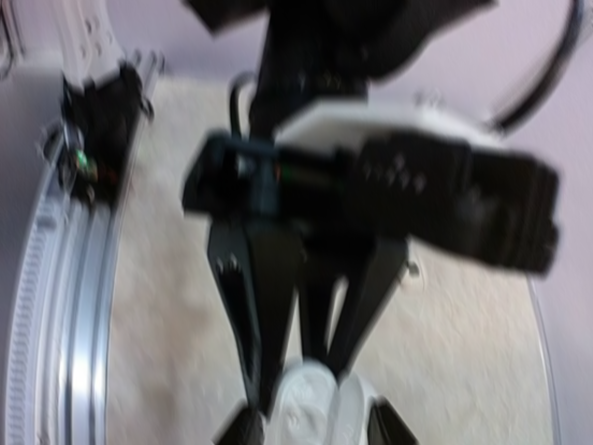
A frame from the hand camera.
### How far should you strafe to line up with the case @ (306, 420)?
0.1 inches to the left

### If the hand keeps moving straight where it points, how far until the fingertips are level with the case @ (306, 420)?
0.9 inches

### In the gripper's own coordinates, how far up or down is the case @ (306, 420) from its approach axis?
1.2 inches down

